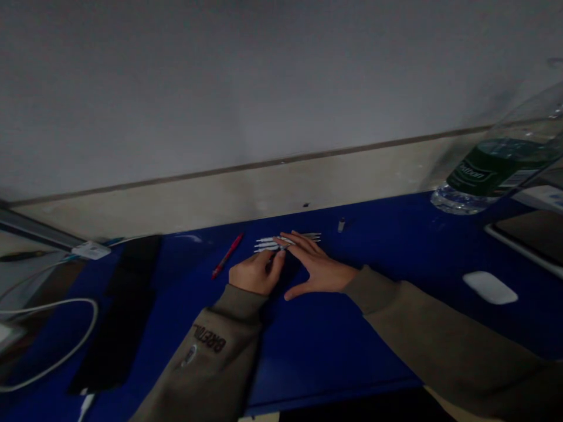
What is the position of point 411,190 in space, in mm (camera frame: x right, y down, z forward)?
(344, -71, 503)

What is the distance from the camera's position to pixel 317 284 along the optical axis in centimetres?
29.8

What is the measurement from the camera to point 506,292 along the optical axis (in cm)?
27.9

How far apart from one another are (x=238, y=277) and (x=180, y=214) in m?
0.268

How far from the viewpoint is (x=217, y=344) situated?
241 millimetres

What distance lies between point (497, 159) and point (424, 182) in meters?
0.173

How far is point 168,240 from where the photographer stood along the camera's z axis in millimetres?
482

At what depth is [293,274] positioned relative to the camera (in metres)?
0.318

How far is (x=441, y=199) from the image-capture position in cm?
43.3

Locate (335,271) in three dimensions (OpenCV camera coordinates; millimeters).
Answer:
(86, 128, 299)

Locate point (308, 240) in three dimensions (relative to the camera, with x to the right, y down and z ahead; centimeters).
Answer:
(5.1, 7.6, 36.5)

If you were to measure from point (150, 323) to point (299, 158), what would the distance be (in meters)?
0.473

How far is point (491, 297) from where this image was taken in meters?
0.280

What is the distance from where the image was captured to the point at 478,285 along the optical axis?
0.290 metres

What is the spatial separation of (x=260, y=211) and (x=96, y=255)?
418 millimetres

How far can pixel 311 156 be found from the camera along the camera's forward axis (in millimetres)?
363

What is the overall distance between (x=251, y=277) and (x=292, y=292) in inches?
2.99
